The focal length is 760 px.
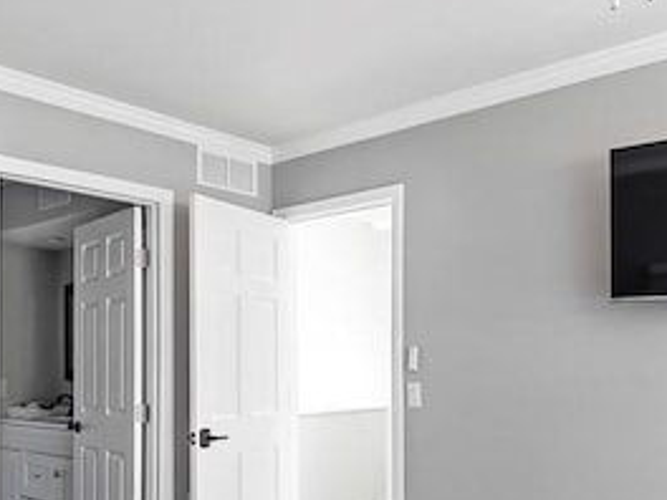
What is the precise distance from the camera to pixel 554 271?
3.26m

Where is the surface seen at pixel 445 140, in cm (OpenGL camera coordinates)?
(53, 49, -372)

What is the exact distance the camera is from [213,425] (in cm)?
363

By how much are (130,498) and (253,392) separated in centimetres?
84

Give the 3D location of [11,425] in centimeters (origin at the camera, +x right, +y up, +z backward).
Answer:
(-224, -124, -520)

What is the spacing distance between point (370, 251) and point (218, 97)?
318cm

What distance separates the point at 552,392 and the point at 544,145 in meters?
1.06

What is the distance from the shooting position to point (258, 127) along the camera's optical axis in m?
4.16

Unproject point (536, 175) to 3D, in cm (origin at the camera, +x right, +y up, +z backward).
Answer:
(88, 30, -338)

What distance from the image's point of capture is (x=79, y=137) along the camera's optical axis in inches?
145

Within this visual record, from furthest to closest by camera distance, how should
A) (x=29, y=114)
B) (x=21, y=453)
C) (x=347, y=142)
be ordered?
(x=21, y=453) → (x=347, y=142) → (x=29, y=114)

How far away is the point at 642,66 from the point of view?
3138 millimetres

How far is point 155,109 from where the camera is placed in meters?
3.90

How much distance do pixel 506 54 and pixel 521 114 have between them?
33 centimetres

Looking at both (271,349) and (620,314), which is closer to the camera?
(620,314)

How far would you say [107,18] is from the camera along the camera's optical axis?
116 inches

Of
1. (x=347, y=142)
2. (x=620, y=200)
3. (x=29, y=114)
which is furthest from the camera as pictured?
(x=347, y=142)

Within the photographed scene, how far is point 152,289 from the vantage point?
3.91 meters

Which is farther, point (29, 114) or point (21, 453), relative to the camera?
point (21, 453)

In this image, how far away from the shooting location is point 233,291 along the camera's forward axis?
3897 millimetres

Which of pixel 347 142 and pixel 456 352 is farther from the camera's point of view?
pixel 347 142

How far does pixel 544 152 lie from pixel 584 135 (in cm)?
18

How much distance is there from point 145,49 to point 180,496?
214 cm
